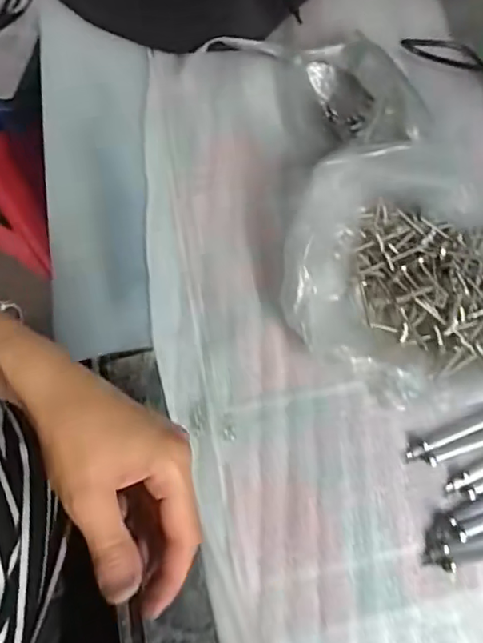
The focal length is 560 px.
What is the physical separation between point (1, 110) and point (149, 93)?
19.1 centimetres

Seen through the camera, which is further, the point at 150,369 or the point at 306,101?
the point at 306,101

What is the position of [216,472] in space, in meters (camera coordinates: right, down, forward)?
(-0.016, 0.096, 0.379)

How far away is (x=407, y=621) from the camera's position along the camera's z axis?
35.5 cm

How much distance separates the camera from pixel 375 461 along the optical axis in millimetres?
380

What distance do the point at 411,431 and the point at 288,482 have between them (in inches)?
3.53

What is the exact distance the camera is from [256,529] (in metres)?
0.369

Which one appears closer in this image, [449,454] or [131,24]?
[449,454]

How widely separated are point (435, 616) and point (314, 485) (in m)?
0.101

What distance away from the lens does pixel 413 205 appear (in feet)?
1.328

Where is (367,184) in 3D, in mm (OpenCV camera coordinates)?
(93, -102, 402)

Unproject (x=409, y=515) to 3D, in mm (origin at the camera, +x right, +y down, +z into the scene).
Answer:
(108, 122, 374)

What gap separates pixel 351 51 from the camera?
16.90 inches

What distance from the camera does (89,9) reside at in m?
0.472

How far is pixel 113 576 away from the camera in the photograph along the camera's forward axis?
28.5 centimetres

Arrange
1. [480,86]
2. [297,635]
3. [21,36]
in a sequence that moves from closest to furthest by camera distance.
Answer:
[297,635]
[480,86]
[21,36]

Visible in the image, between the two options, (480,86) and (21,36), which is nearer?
(480,86)

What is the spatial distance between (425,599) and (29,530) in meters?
0.264

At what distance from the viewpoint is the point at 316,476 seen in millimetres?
376

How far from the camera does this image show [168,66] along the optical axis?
1.526 ft

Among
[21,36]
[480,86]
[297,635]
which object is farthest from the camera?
[21,36]

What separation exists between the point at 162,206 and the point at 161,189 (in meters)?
0.015

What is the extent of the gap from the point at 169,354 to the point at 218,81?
24.2cm
